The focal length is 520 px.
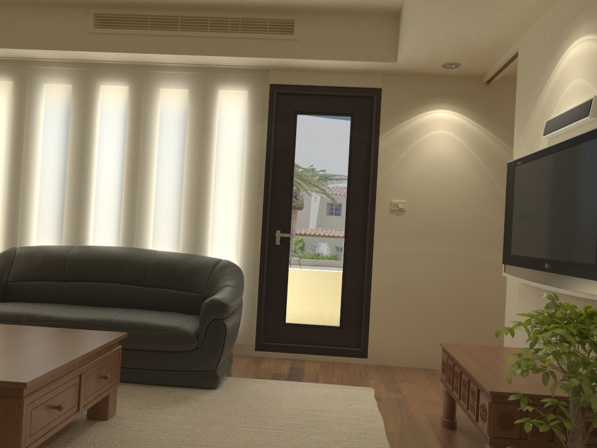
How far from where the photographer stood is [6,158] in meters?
4.80

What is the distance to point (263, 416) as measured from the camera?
3171mm

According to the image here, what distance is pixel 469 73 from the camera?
449 cm

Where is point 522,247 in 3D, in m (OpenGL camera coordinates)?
(1.34, -0.14, -3.11)

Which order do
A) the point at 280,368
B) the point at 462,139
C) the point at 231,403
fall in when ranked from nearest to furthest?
1. the point at 231,403
2. the point at 280,368
3. the point at 462,139

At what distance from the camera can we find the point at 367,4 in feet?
13.7

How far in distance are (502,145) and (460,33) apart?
1302 mm

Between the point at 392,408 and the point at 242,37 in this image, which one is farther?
the point at 242,37

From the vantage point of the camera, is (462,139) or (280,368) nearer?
(280,368)

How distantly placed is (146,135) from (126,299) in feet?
4.94

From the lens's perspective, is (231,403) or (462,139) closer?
(231,403)

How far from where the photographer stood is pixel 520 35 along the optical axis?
3614 mm

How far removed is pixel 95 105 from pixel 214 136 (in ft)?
3.77

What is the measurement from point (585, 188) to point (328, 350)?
2.80 metres

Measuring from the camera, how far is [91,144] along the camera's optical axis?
15.6 feet

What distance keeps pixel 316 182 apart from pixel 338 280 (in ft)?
2.99

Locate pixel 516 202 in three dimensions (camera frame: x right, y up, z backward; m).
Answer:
(1.37, 0.13, -3.23)

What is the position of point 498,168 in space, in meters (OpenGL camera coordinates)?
(1.76, 0.49, -4.56)

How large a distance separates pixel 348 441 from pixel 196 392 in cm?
119

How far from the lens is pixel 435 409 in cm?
348

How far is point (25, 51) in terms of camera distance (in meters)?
4.58

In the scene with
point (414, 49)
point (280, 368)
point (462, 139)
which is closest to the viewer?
point (414, 49)

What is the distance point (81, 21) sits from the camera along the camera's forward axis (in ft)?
14.7
